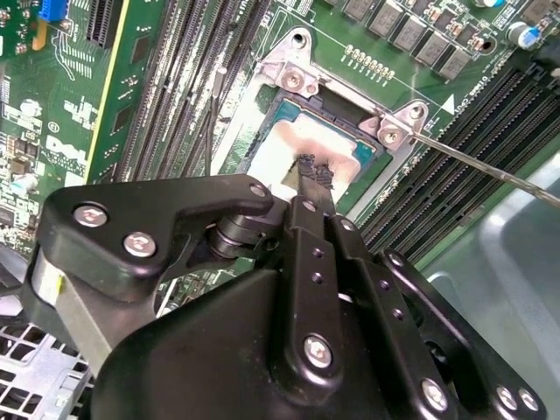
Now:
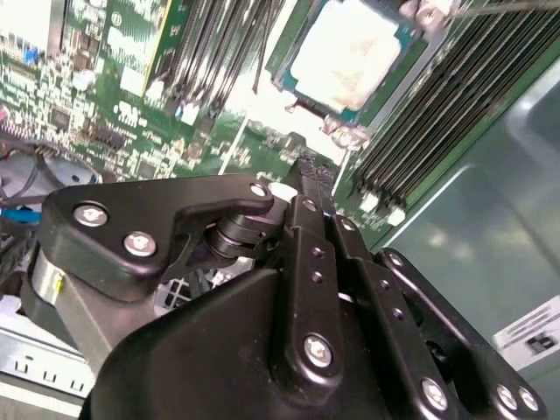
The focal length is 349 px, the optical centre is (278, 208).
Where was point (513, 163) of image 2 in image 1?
[485, 289]
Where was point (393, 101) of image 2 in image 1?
[357, 210]
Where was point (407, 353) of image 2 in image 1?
on the gripper
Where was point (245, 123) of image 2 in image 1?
hidden
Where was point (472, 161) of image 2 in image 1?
[445, 269]
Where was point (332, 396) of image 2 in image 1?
on the gripper
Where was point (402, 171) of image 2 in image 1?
hidden
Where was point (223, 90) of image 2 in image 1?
hidden
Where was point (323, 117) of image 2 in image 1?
hidden
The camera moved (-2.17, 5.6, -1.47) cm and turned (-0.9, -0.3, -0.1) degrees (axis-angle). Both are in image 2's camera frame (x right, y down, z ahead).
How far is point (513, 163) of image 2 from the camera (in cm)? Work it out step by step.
Same point in image 1: (485, 289)
Lens distortion: small
With the camera's turn undone = (485, 289) rotated by (0.9, 0.3, 0.1) degrees = (487, 284)
Parallax in y = 284 - 163 = 121 px
Pixels from centre = 284 - 208 = 76 px
Depth = (focal length * move down - pixels from centre * move ahead) / parallax = (349 * 5.6 - 76 * (-1.47)) / 121 = (1954.4 - (-111.72)) / 121 = 2066.12 / 121 = 17.1 cm
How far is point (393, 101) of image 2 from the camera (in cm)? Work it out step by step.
Same point in image 1: (357, 210)
Lens distortion: small
With the camera's turn undone = (357, 210) rotated by (0.9, 0.3, 0.1) degrees = (359, 205)
Parallax in y = 205 - 101 = 104 px
Pixels from centre = 205 - 208 = -3 px
Depth = (focal length * move down - pixels from centre * move ahead) / parallax = (349 * 5.6 - (-3) * (-1.47)) / 104 = (1954.4 - 4.41) / 104 = 1949.99 / 104 = 18.7 cm
